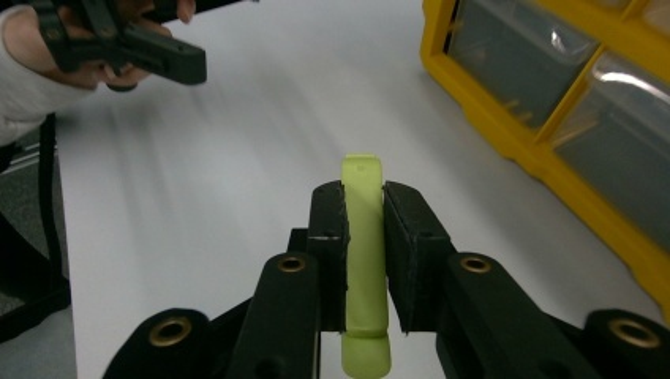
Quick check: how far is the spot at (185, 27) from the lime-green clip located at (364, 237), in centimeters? 40.6 centimeters
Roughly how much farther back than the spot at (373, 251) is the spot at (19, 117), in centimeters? 17.9 centimeters
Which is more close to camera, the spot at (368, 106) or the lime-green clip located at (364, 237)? the lime-green clip located at (364, 237)
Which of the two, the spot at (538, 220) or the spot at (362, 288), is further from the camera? the spot at (538, 220)
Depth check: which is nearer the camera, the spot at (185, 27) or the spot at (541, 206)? the spot at (541, 206)
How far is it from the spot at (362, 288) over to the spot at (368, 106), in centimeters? 25.2 centimeters
